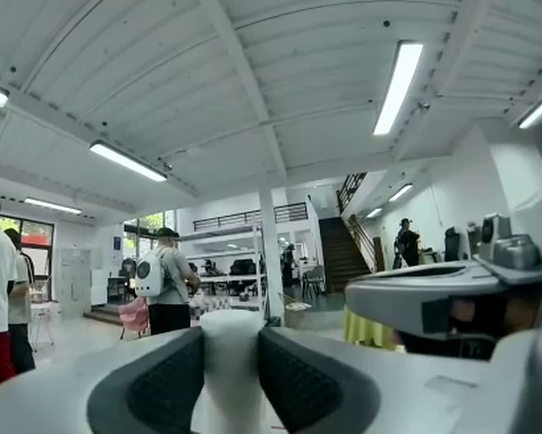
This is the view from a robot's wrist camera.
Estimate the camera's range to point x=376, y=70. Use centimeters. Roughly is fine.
About 184 centimeters

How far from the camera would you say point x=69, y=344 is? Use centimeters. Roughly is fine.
About 177 centimeters

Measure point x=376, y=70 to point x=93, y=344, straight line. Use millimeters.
About 5261 millimeters

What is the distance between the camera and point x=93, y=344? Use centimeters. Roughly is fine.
About 200 centimeters

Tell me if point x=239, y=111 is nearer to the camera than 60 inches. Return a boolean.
False

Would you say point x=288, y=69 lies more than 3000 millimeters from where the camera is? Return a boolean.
False

